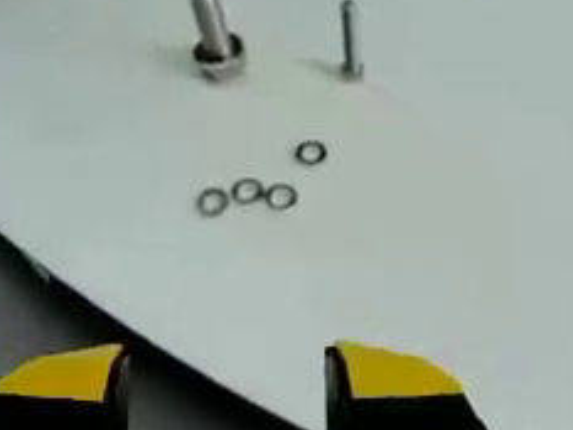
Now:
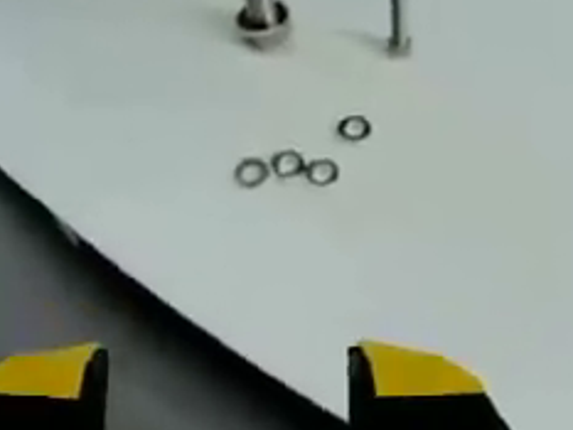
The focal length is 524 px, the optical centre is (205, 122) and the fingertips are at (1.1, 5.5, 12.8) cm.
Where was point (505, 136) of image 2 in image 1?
[461, 152]
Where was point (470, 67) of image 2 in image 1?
[424, 87]
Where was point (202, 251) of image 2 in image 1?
[168, 281]
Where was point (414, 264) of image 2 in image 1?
[376, 281]
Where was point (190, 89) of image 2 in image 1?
[150, 124]
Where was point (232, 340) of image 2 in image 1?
[205, 367]
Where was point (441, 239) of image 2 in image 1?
[401, 255]
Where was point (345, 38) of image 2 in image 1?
[300, 66]
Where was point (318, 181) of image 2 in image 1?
[277, 206]
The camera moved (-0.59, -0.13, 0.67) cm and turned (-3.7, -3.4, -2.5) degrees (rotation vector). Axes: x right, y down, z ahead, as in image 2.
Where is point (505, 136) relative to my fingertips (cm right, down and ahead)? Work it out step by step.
Match in image 1: (461, 152)
Lens distortion: too large to triangulate
Depth by eye ≈ 26.3 cm
Right of the camera ≈ 17.1 cm
Down from the camera ≈ 0.8 cm
Offset = (right, down, depth) - fingertips = (17.1, 0.8, 26.3) - (1.1, 5.5, 12.8) = (16.0, -4.7, 13.5) cm
Is that point where the fingertips would close? no
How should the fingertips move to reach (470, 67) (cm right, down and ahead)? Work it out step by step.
Match in image 1: (424, 87)
Lens distortion: too large to triangulate
Depth by eye ≈ 29.8 cm
Right of the camera ≈ 16.7 cm
Down from the camera ≈ -3.5 cm
Offset = (right, down, depth) - fingertips = (16.7, -3.5, 29.8) - (1.1, 5.5, 12.8) = (15.6, -9.0, 17.0) cm
Is that point where the fingertips would close? no
